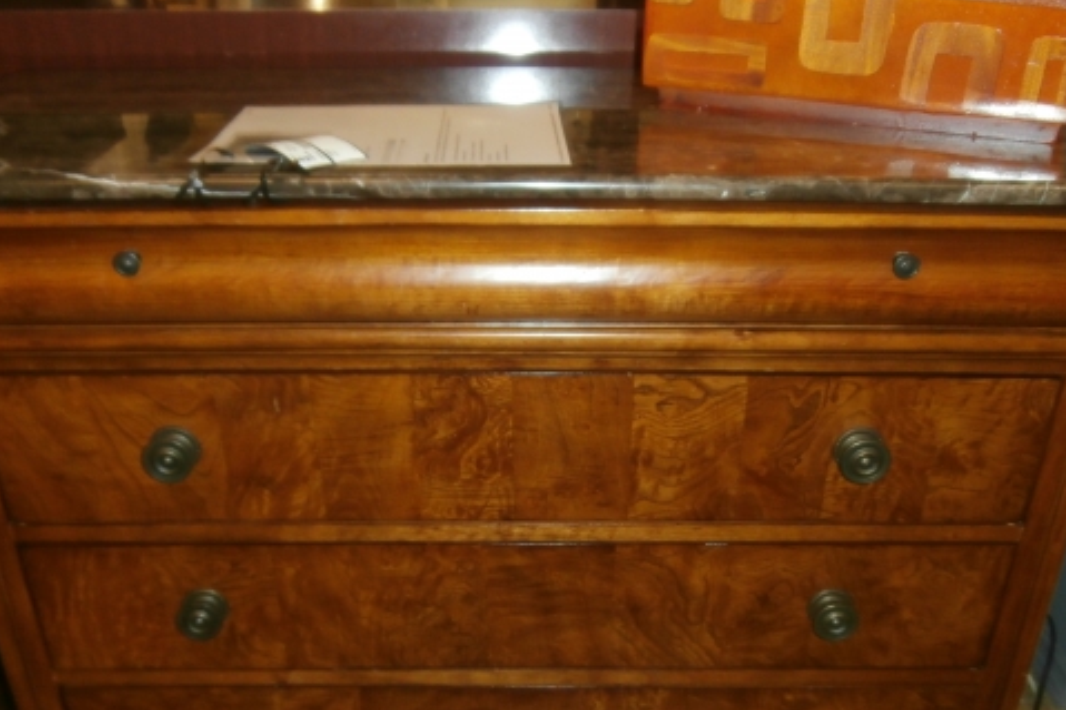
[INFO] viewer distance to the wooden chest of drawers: 115.9 cm
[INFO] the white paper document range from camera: 109.8 cm
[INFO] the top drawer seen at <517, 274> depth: 103.2 cm
